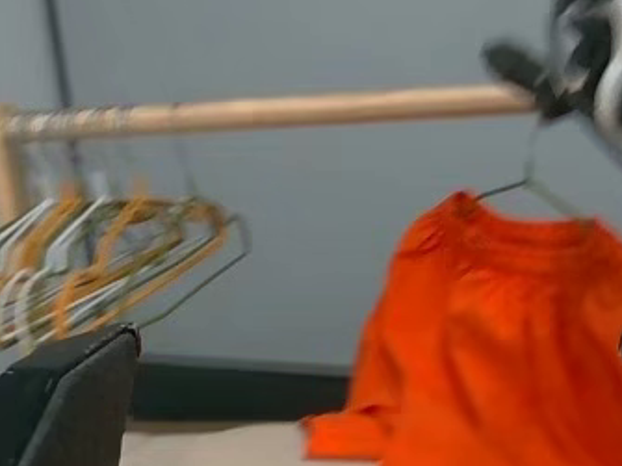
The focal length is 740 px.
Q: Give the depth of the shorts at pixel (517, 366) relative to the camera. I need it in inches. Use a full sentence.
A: From the look of it, the shorts at pixel (517, 366) are 25 inches from the camera.
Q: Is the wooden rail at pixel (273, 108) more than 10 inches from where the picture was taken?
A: yep
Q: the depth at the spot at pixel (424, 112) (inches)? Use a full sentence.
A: Seen from the camera, the spot at pixel (424, 112) lies at a depth of 25 inches.
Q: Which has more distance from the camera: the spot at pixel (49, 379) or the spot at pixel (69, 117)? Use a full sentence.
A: Given the spot at pixel (69, 117) and the spot at pixel (49, 379), the farther one from the lens is the spot at pixel (69, 117).
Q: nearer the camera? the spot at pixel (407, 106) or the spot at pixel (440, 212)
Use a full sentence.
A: Comparing the spot at pixel (407, 106) with the spot at pixel (440, 212), the nearer to the camera is the spot at pixel (407, 106).
